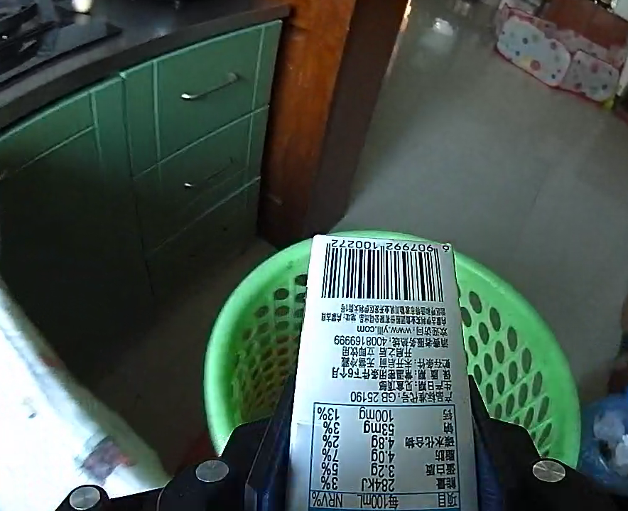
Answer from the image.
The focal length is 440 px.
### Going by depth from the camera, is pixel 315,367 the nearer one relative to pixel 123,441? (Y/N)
Y

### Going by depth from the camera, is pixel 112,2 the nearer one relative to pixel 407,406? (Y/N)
N

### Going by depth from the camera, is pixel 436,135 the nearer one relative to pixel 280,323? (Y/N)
N

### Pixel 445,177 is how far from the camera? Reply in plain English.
Pixel 445,177 sits 182.8 cm from the camera.

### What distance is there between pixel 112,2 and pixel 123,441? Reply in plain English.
Straight-line distance, pixel 112,2 to pixel 123,441: 83.5 cm.

